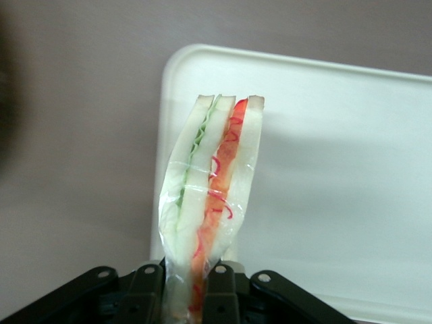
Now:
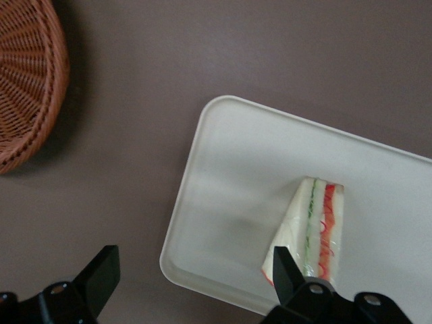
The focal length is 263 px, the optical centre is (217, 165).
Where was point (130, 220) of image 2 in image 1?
[115, 231]
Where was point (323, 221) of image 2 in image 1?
moved
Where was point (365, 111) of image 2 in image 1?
[383, 43]
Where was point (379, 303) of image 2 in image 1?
on the gripper
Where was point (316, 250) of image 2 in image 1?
moved
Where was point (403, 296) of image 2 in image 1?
out of view
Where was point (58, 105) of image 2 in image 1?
out of view
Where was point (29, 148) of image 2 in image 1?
out of view
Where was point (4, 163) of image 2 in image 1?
out of view
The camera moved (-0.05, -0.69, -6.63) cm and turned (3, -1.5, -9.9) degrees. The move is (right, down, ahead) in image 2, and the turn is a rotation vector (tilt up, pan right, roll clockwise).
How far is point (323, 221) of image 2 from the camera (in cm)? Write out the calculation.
Same point in image 1: it moved, so can't triangulate
Depth ≈ 27.1 cm
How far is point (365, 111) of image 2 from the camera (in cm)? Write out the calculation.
Same point in image 1: (383, 43)
Lens distortion: small
Without the rotation = (383, 43) rotated by (-3, 1.5, 9.9) degrees = (407, 88)
Disparity in x = 407 − 365 = 42 px
Pixels from centre = 407 − 217 = 190 px
Depth = (focal length × move right − pixels from centre × move ahead) ÷ disparity = (263 × (-0.05) − 190 × (-6.63)) ÷ 42 = (-13.15 − (-1259.7)) ÷ 42 = 1246.55 ÷ 42 = 29.7 cm
